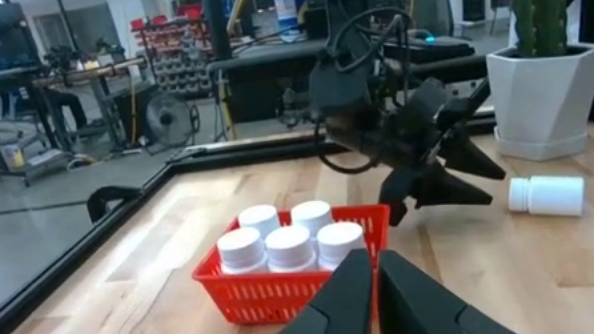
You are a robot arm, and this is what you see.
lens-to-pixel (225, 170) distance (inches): 27.8
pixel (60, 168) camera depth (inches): 142.4
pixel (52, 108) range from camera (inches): 142.6
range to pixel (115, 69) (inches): 137.4
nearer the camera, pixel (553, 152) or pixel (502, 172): pixel (502, 172)
